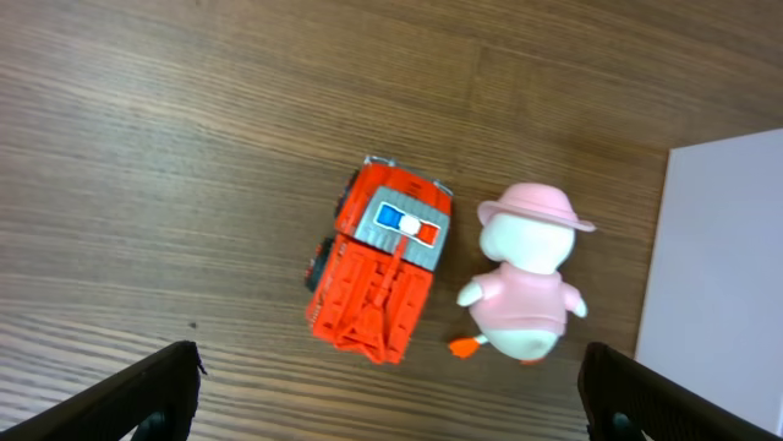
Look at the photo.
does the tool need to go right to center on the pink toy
yep
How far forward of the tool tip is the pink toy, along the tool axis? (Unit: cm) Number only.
10.9
